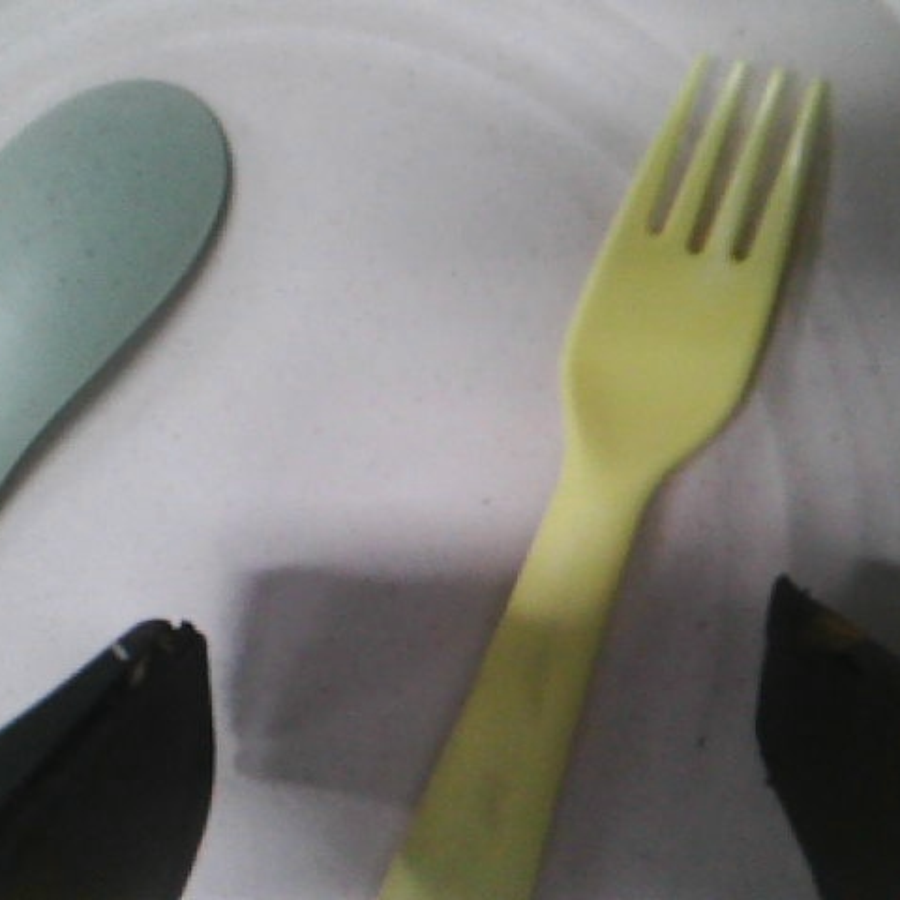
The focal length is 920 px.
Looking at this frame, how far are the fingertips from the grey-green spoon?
8.4 cm
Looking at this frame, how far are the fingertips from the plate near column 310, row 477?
4.1 cm
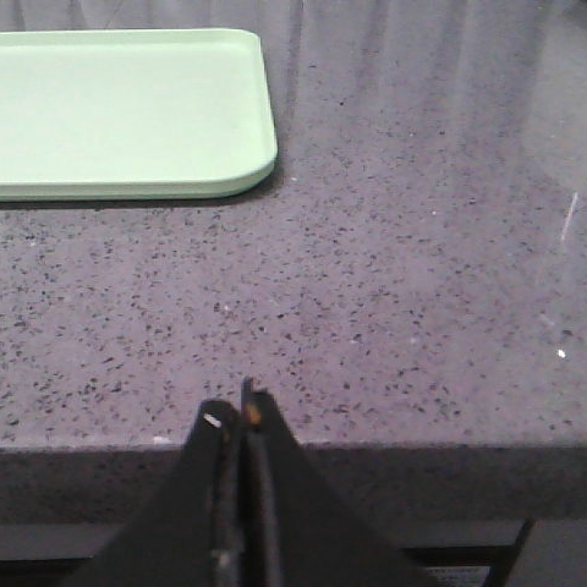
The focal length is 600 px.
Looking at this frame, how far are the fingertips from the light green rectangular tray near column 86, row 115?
29.3 cm
